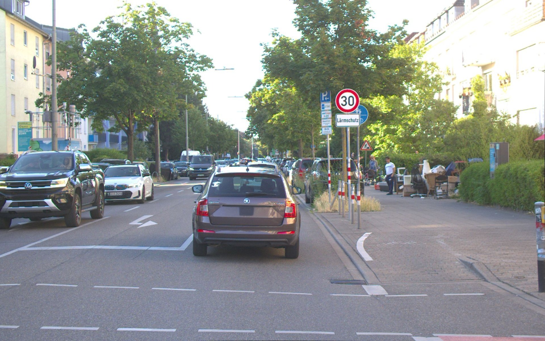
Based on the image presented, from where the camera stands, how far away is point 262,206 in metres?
14.5

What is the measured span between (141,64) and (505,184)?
99.5 ft

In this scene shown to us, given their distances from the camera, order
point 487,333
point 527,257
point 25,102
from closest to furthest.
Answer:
point 487,333 → point 527,257 → point 25,102

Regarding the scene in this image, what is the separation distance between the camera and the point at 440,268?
14306 millimetres

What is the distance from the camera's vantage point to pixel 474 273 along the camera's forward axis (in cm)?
1383

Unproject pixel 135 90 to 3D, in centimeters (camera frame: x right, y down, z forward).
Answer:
(-741, -413, 5317)

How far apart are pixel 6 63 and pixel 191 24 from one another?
2162cm

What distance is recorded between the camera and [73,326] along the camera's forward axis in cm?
900

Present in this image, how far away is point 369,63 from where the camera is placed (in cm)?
2917

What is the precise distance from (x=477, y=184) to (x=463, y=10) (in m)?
44.4

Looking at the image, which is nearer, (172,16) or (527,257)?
(527,257)

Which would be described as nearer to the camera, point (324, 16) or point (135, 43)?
point (324, 16)

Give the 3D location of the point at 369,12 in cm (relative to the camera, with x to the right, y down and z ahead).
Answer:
(286, -443, 2811)

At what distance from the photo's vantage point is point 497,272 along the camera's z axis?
13444 millimetres

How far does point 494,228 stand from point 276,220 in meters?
7.68

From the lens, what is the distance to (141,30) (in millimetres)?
53607

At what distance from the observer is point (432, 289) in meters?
12.7

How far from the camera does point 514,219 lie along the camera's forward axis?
23.0 m

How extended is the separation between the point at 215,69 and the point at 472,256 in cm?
4469

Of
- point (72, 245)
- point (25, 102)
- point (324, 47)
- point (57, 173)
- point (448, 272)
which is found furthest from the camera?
point (25, 102)

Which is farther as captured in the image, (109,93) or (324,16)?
(109,93)

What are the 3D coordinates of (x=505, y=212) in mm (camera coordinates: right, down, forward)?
(6215, 1209, 25731)

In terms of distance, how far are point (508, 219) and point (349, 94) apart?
729 cm
